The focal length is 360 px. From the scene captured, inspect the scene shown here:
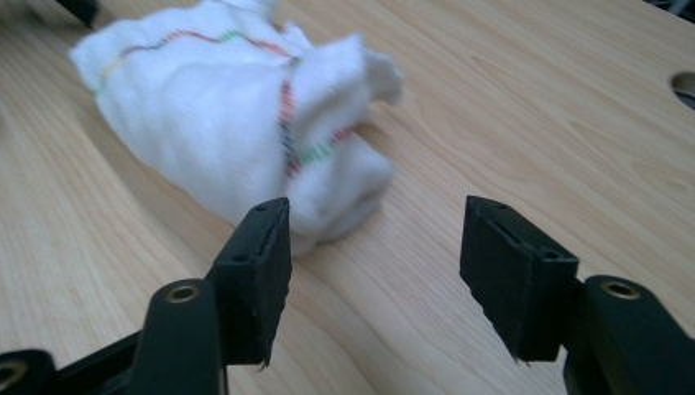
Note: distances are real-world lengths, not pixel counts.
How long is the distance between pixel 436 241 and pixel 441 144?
60 millimetres

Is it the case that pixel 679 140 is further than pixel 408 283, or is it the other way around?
pixel 679 140

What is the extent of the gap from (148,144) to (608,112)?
0.857ft

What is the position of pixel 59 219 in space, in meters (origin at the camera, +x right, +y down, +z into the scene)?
(-0.127, 0.010, 0.156)

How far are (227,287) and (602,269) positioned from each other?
6.76 inches

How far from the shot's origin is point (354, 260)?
0.515 ft

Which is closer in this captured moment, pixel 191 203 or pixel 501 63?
pixel 191 203

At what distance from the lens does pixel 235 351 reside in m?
0.069

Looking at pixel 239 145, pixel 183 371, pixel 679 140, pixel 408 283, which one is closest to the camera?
pixel 183 371

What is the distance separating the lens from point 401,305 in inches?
5.83

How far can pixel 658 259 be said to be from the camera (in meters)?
0.169

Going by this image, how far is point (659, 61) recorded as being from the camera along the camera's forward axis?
0.841ft

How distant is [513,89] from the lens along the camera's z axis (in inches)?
8.97

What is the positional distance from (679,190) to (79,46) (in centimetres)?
31.7

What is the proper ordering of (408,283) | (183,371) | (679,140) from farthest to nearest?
(679,140), (408,283), (183,371)

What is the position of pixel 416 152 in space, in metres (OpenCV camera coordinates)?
(0.037, -0.024, 0.193)

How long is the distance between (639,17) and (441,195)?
0.262 m

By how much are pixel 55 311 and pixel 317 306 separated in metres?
0.101

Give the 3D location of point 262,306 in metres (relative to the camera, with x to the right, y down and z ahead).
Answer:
(-0.016, 0.021, 0.068)

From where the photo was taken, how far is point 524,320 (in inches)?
2.73

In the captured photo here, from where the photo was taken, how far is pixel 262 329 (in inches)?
2.69

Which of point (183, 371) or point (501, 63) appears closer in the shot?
point (183, 371)

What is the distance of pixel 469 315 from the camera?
0.486 ft
